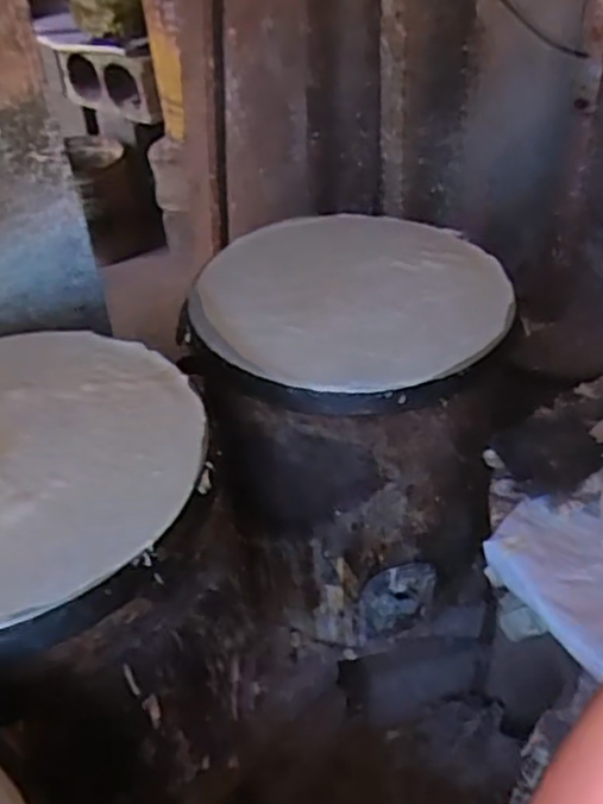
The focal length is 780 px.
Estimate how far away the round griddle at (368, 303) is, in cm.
93.0
